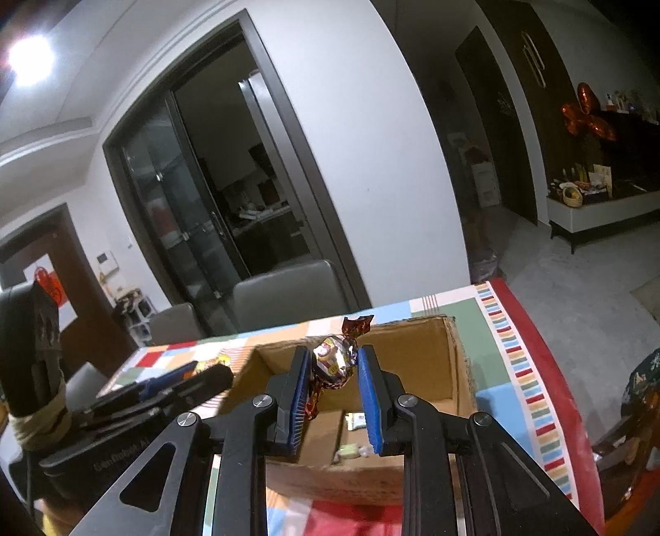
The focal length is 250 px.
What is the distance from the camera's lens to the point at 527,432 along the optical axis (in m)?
0.194

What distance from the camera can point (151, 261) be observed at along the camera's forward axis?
1674 mm

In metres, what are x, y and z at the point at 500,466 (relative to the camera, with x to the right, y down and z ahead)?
(0.047, 0.051, 0.046)

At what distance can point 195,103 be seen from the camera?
2140 millimetres

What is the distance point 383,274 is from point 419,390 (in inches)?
44.46

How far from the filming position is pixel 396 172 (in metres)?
1.100

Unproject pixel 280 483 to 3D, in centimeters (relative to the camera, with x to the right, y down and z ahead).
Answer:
(-5.3, 19.8, 19.0)

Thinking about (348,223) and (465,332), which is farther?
(348,223)

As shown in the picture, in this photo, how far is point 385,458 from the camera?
250 mm

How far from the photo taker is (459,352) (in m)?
0.186

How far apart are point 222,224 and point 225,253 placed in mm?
212

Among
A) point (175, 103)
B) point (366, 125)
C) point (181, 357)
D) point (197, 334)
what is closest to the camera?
point (181, 357)

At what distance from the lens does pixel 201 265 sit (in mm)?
1723

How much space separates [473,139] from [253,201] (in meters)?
3.391

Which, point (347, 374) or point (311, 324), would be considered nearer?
point (347, 374)

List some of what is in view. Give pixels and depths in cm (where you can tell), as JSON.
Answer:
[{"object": "cloth", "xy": [524, 371], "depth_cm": 26.6}, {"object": "dark glass door", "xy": [215, 194]}]

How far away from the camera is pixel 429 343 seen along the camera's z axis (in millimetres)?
244

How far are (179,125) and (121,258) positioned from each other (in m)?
1.317
